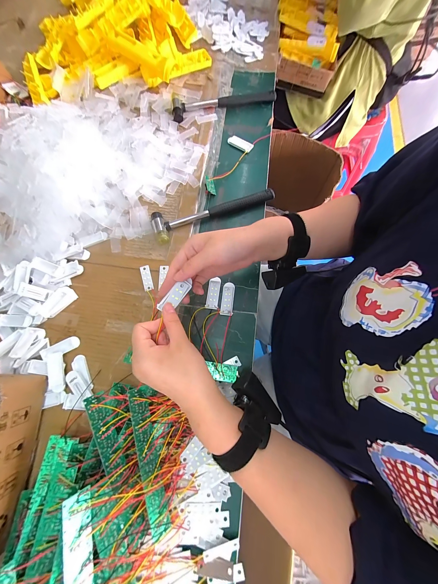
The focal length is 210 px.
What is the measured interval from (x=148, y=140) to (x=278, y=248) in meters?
0.364

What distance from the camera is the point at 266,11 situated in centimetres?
60.4

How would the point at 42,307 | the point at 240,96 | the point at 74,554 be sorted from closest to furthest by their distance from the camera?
the point at 74,554 < the point at 42,307 < the point at 240,96

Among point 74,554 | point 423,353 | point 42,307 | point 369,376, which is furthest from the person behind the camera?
point 42,307

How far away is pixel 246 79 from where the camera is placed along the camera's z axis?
0.524 m

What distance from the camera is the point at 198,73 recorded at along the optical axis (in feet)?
1.678

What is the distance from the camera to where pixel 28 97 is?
20.05 inches

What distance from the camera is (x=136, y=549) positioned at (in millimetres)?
245

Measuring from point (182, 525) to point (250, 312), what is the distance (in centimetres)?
29.5

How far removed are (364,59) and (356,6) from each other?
16.4cm

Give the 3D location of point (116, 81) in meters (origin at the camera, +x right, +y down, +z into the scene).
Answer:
(-0.245, -0.503, 0.503)

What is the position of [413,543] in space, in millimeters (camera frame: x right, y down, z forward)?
(150, 193, 161)

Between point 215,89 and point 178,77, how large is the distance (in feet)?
0.310

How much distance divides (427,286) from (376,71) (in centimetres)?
82.5

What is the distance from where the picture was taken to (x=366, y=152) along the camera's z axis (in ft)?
2.869

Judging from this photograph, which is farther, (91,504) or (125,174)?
(125,174)

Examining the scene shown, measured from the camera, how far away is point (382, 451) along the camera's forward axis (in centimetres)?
17.5

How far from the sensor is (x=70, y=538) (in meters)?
0.217

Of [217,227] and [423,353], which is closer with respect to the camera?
[423,353]

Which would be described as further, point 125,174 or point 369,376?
point 125,174

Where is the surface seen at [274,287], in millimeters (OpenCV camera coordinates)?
(86, -8, 328)

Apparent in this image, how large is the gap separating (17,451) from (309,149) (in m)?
1.076

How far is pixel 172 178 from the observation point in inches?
16.95
